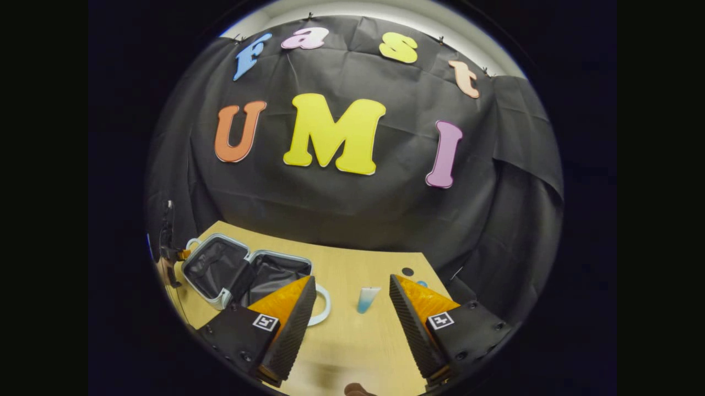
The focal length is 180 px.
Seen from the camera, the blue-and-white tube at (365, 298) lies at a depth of 43.3cm.
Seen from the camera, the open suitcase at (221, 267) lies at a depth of 47.0cm.
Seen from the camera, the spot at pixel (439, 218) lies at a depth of 77.8cm.
